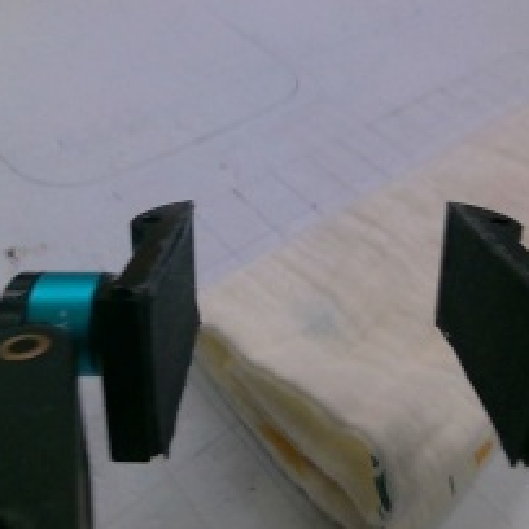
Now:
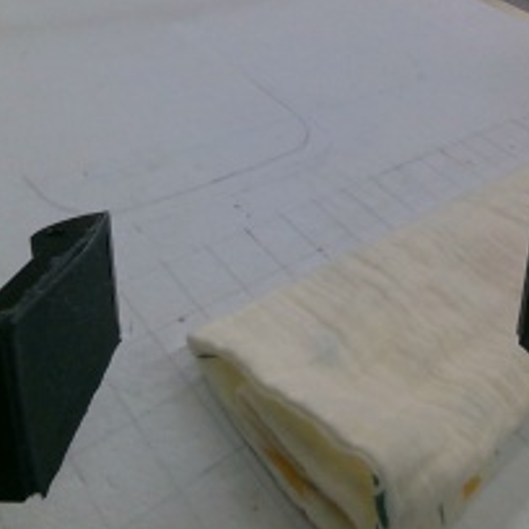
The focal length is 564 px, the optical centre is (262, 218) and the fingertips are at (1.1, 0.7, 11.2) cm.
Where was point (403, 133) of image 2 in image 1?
[400, 74]
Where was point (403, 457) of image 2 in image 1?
[403, 433]
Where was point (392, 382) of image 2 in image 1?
[393, 347]
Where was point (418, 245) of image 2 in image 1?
[418, 195]
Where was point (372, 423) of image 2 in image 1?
[370, 397]
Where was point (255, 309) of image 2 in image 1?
[242, 278]
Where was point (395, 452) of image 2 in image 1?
[395, 429]
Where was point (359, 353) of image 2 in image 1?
[356, 318]
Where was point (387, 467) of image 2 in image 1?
[386, 447]
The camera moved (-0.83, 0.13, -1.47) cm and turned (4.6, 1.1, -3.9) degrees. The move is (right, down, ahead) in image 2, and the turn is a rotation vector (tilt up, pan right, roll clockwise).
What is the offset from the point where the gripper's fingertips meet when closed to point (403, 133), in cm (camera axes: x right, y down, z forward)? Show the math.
Same point in image 1: (400, 74)
Lens distortion: small
Without the rotation = (400, 74) rotated by (-4.6, -1.1, 3.9) degrees = (394, 131)
Parallax in x = 394 - 403 = -9 px, too small to triangulate
Estimated depth ~ 32.1 cm
Right of the camera = (x - centre x) * depth / focal length = (403 - 262) * 32.1 / 564 = 8.0 cm
Down from the camera = (y - centre y) * depth / focal length = (133 - 218) * 32.1 / 564 = -4.8 cm
From the fingertips = (right, down, depth) - fingertips = (8.0, -4.8, 32.1) - (1.1, 0.7, 11.2) = (6.9, -5.5, 20.9) cm
Between the fingers? no
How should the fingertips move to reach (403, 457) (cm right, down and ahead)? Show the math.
Same point in image 1: (403, 433)
Lens distortion: small
Without the rotation = (403, 433) rotated by (-4.6, -1.1, 3.9) degrees = (379, 495)
Parallax in y = 495 - 457 = 38 px
Pixels from centre = 495 - 218 = 277 px
Depth = (focal length * move down - pixels from centre * move ahead) / parallax = (564 * 0.13 - 277 * (-1.47)) / 38 = (73.32 - (-407.19)) / 38 = 480.51 / 38 = 12.6 cm
Right of the camera = (x - centre x) * depth / focal length = (403 - 262) * 12.6 / 564 = 3.1 cm
Down from the camera = (y - centre y) * depth / focal length = (457 - 218) * 12.6 / 564 = 5.3 cm
From the fingertips = (right, down, depth) - fingertips = (3.1, 5.3, 12.6) - (1.1, 0.7, 11.2) = (2.0, 4.6, 1.4) cm
Between the fingers? no
